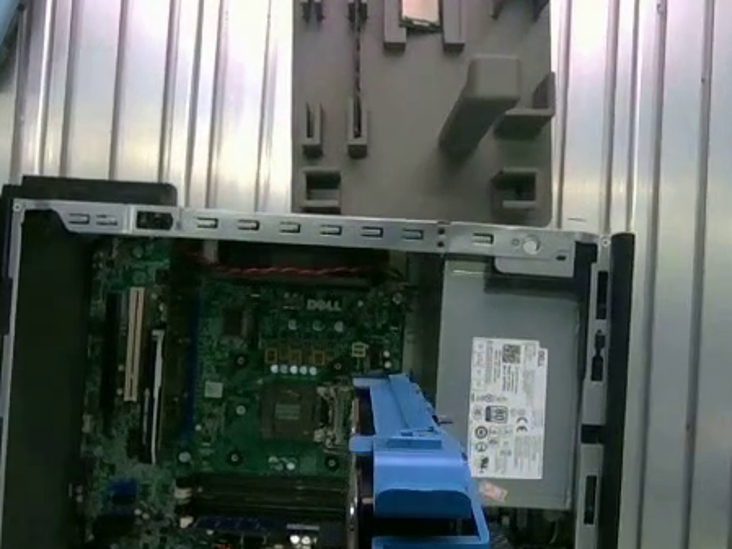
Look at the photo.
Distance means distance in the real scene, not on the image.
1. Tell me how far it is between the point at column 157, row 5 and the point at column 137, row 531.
41.9 cm
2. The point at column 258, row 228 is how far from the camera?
34.7 cm
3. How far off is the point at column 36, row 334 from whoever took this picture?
38.1 cm
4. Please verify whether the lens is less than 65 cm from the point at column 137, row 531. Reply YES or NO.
YES
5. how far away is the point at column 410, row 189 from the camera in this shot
51.8 cm
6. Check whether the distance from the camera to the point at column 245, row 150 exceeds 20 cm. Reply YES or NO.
YES
